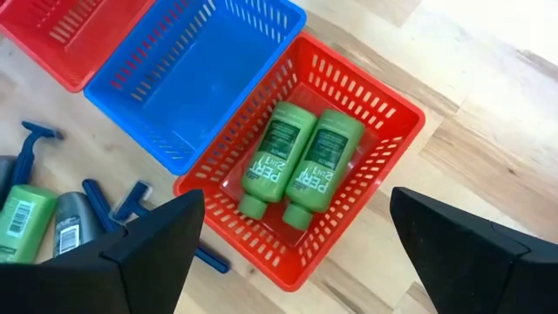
| the blue tray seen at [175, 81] left/right of gripper | left |
| the bright green bottle seen at [28, 210] left/right of gripper | left |
| the blue tray along-axis distance ahead of gripper | 184 mm |
| wrist image vertical delta from the tool axis to the bright green bottle seen at [28, 210] | down: 77 mm |
| Gripper-view vertical move to the blue tray | up |
